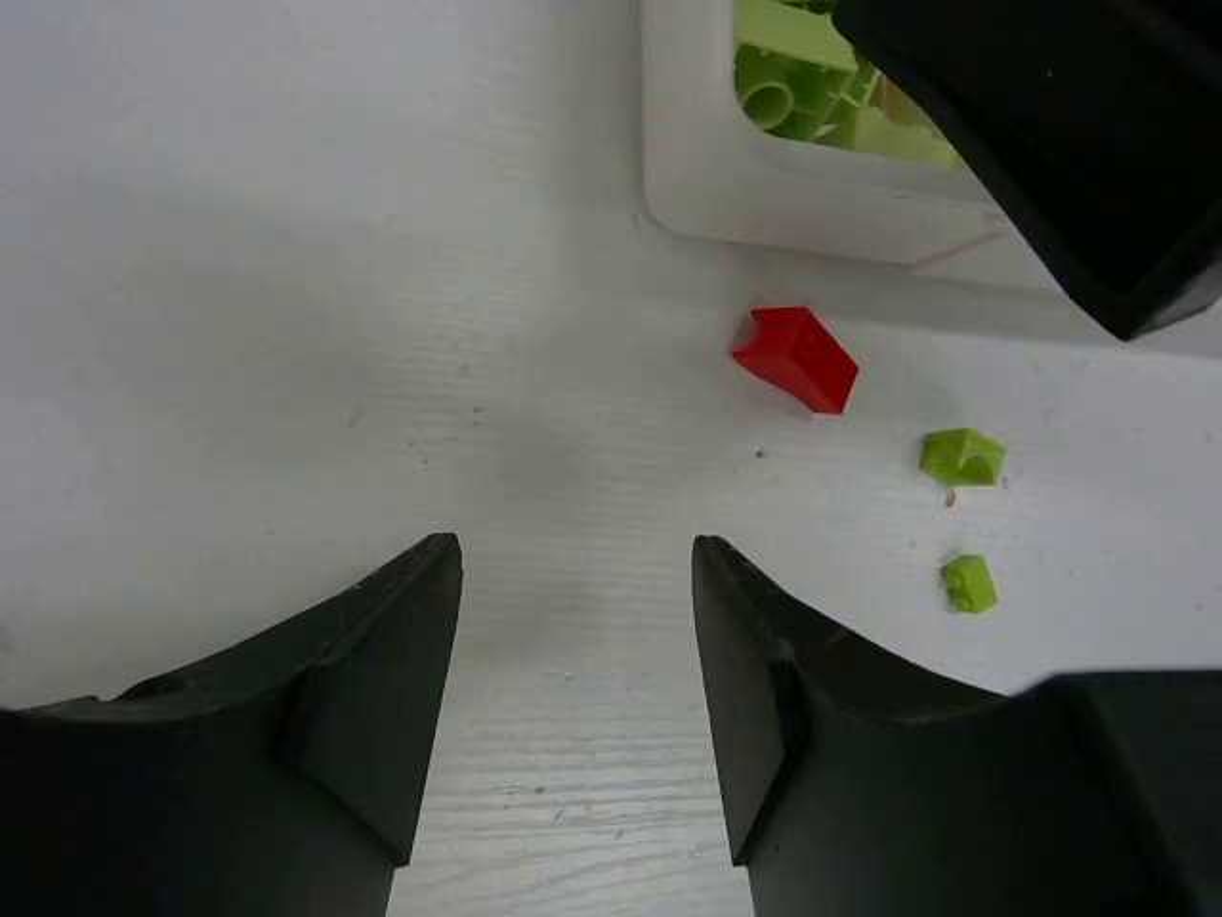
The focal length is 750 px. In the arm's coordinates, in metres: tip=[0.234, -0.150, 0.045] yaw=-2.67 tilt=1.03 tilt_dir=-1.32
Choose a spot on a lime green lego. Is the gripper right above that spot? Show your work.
Lime green lego: pixel (961, 457)
Spot straight below the gripper: (536, 550)
Error right in the image ≈ 0.124 m
Error up in the image ≈ 0.025 m
Image right, in the arm's axes = (cos(yaw), sin(yaw)) = (cos(-2.67), sin(-2.67)) = (-0.891, -0.454)
Image up, in the arm's axes = (-sin(yaw), cos(yaw)) = (0.454, -0.891)
Move = error right × image right + error up × image up = 0.124 × (-0.891, -0.454) + 0.025 × (0.454, -0.891) = (-0.099, -0.079) m
Goal = tip + move = (0.234, -0.150) + (-0.099, -0.079) = (0.135, -0.229) m
Length of the move = √((-0.099)² + (-0.079)²) = 0.127 m
Lined up (within 0.02 m)? 0.127 ≥ 0.02, so no
